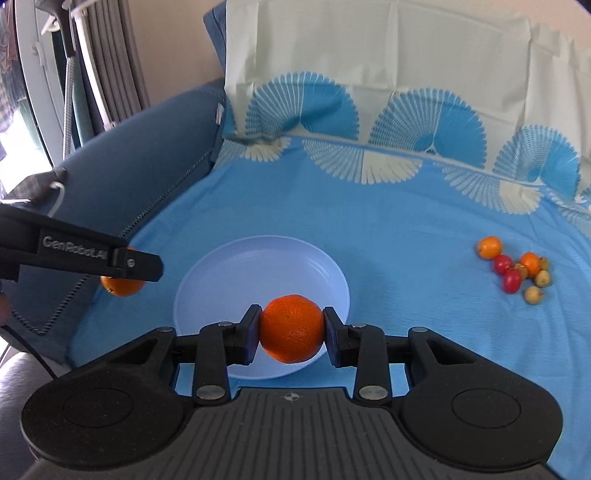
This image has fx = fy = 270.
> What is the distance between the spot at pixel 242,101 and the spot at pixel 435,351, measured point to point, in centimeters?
62 cm.
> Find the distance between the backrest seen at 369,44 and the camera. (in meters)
0.44 m.
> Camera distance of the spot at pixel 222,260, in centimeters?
35 cm.
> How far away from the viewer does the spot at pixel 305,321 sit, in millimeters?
116 mm.
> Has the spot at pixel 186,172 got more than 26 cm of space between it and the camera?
Yes.
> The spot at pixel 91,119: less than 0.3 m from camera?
No.
